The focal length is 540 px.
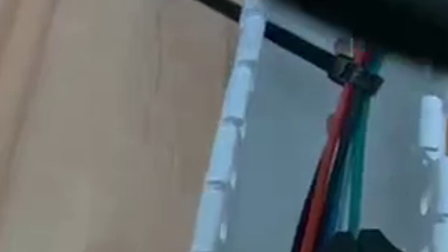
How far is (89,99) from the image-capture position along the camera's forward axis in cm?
17.1

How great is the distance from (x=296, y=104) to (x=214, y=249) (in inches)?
1.98

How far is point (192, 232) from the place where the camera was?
0.150m

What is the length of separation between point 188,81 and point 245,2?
3.4cm

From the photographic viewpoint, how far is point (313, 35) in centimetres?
17.1

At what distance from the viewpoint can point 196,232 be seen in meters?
0.150

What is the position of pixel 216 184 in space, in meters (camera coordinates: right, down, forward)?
(-0.002, 0.017, 0.154)

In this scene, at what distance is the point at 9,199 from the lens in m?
0.160

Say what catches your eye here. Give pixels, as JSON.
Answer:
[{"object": "cables", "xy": [340, 169]}]

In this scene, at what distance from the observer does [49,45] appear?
18.0 cm

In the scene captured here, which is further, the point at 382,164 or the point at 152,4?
the point at 152,4

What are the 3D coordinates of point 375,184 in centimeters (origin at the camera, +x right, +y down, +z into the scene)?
(4.4, 1.7, 15.1)

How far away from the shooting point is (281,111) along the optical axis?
0.164 meters

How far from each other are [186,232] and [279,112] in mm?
45

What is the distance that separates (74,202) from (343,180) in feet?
0.249

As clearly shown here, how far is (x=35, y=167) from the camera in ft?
0.535
